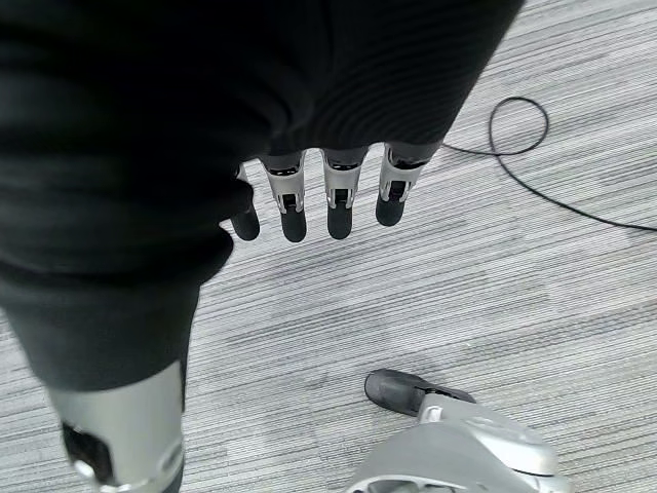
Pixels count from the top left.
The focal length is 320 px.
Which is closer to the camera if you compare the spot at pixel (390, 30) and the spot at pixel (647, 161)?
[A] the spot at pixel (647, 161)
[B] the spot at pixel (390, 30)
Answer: B
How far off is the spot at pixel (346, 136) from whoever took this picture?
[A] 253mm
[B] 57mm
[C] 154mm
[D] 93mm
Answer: D
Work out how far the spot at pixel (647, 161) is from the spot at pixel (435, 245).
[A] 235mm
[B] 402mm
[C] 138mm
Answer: B
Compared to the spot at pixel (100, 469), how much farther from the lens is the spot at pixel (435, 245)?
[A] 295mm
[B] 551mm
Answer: B
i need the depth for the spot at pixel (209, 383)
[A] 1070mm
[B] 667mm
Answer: B
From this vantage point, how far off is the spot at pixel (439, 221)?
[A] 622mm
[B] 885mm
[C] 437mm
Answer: A
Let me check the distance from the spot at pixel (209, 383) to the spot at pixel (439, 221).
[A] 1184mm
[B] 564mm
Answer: B
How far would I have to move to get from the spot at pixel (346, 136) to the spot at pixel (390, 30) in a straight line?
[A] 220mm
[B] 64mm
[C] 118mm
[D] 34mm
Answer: D
